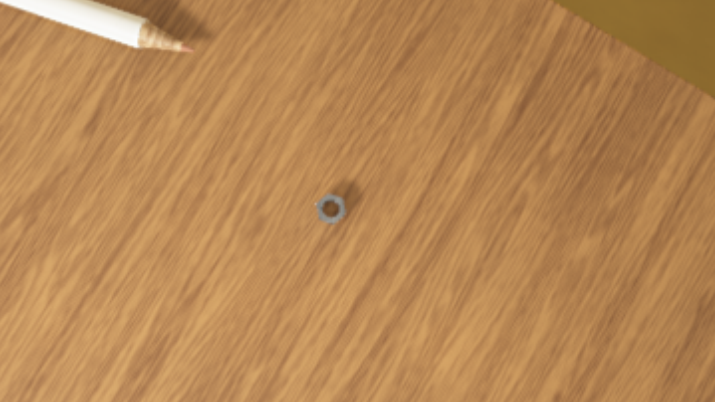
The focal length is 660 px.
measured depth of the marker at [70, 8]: 38.7 centimetres
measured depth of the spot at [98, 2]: 40.6 centimetres
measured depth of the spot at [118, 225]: 39.0 centimetres
